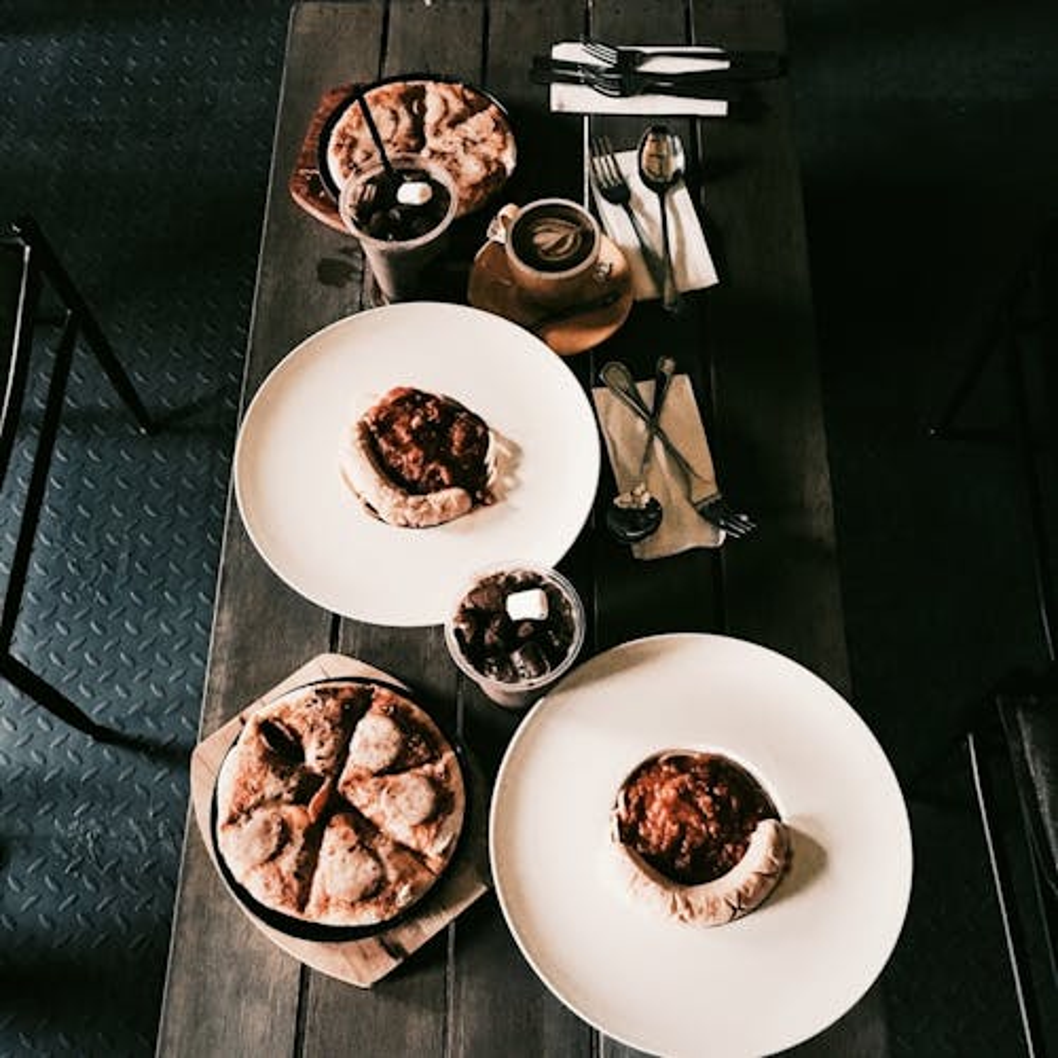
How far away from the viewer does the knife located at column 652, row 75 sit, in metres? ~1.531 m.
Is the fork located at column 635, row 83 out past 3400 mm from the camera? No.
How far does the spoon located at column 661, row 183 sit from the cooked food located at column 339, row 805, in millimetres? ~621 mm.
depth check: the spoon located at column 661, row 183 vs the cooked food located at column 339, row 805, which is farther The spoon.
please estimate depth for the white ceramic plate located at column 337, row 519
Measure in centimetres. ~132.8 cm.
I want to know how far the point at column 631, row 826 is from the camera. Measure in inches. ~48.7 in.
